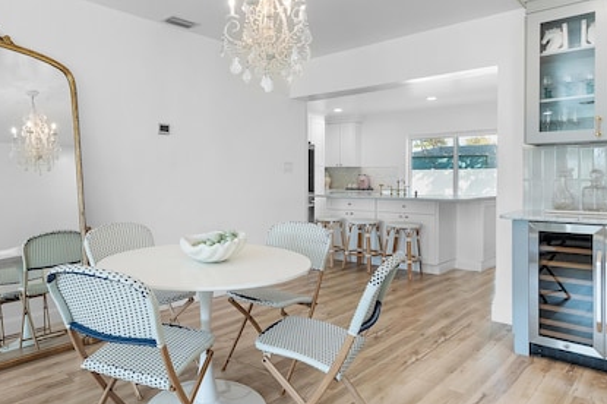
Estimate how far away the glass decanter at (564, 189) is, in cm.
350.0
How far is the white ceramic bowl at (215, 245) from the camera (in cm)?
229.3
